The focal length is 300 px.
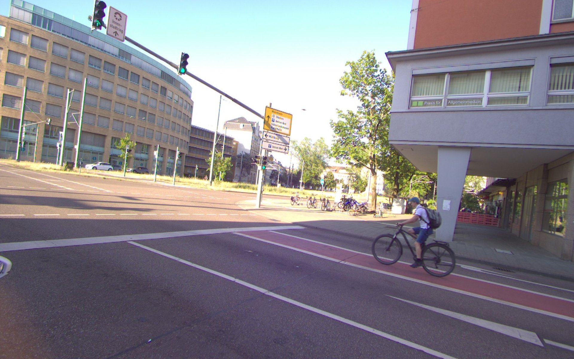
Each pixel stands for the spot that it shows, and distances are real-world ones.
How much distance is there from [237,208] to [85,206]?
7.98m

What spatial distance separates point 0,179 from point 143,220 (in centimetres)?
1062

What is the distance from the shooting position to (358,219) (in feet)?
65.3

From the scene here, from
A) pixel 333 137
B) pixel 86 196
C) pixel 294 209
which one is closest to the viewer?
pixel 86 196

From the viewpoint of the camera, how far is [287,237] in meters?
9.16

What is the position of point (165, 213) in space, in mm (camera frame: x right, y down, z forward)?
(-4420, 901, 10623)

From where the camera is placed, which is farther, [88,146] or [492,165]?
[88,146]

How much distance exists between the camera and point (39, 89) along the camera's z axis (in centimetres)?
5152

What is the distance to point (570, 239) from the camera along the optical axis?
11004 mm

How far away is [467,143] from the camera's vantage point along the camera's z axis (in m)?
12.5

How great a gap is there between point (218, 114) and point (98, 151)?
119 feet

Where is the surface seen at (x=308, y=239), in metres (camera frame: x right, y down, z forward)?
(0.64, 1.62, 9.59)

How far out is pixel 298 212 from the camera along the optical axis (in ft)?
61.0

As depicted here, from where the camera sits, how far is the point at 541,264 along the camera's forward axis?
32.7 ft

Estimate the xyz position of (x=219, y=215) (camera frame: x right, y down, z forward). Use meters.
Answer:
(-2.86, 1.13, 12.29)

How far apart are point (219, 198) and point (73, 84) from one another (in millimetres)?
51759

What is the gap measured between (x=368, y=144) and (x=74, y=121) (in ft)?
186

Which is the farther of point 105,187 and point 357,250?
point 105,187

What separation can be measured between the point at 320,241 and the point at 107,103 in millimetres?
65538

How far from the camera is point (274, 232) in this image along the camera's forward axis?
33.1 feet

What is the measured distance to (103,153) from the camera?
60804mm

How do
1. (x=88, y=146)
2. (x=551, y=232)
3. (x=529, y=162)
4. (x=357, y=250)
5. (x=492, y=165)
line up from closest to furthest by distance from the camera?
1. (x=357, y=250)
2. (x=551, y=232)
3. (x=529, y=162)
4. (x=492, y=165)
5. (x=88, y=146)
